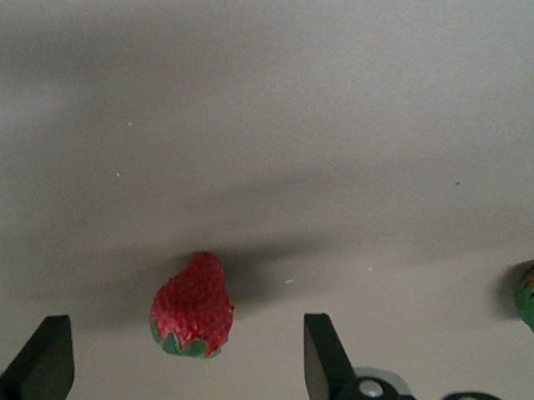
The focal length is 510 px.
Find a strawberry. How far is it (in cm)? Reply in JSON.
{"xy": [190, 309], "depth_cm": 17.6}
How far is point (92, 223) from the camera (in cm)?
19.0
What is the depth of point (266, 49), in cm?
16.6
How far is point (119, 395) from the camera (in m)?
0.225
